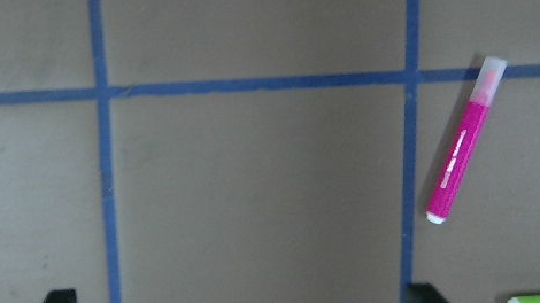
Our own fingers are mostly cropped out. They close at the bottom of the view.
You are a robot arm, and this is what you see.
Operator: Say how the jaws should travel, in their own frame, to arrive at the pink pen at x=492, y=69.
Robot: 21.2 cm right, 6.2 cm up and 25.1 cm forward to get there.
